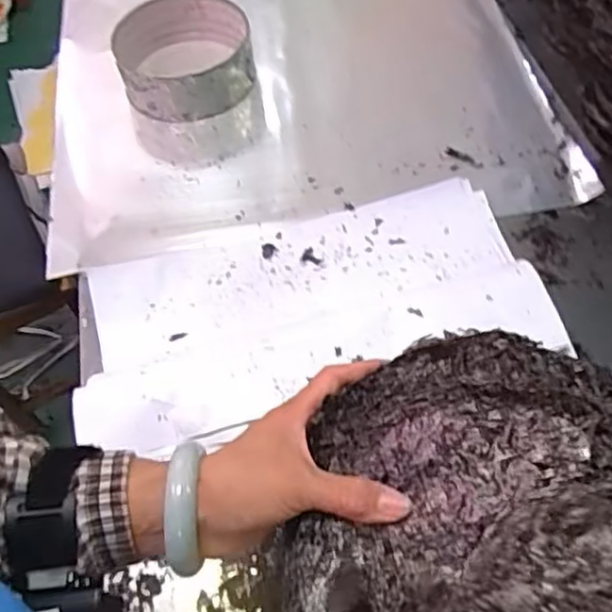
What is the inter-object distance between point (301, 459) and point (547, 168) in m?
0.69

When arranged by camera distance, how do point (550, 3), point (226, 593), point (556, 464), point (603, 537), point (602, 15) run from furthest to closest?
point (550, 3), point (602, 15), point (226, 593), point (556, 464), point (603, 537)

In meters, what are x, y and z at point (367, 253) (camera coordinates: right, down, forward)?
(0.078, -0.068, 0.874)

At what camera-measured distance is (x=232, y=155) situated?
0.97 meters

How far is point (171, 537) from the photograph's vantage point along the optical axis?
36.1 cm

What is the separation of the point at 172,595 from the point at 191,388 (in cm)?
20.4

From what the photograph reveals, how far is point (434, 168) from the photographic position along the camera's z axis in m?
0.93

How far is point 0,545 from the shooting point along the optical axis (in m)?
0.35

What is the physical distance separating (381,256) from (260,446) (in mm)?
520

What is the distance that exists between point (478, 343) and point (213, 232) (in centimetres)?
56.8

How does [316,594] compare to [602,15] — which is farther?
[602,15]

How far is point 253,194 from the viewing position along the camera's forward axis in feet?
3.04

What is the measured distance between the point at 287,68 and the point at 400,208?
334 millimetres

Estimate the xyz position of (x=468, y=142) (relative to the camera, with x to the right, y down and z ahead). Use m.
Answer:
(0.226, -0.229, 0.950)

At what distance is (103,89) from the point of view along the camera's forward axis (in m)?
1.10

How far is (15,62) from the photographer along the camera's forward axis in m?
2.05

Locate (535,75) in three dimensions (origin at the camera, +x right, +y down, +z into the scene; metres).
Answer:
(0.344, -0.347, 1.024)

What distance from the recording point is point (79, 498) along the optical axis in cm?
35.1

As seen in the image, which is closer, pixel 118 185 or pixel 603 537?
pixel 603 537

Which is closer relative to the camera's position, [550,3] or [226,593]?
[226,593]

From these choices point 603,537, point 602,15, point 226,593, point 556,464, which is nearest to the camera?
point 603,537

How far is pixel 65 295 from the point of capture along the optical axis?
1.13 m

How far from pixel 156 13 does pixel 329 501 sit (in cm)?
91.9
